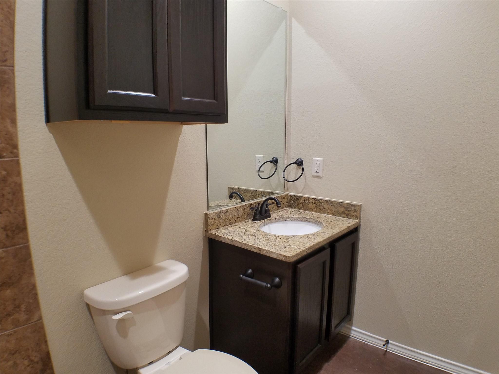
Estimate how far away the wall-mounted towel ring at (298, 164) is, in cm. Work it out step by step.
Endpoints: (297, 158), (297, 180)
Actual size: about 14.6 cm
Apparent size = 180 - 158 = 22 px
Focal length: about 370 px
Depth = focal length * actual size / apparent size = 370 * 14.6 / 22 = 245.5 cm
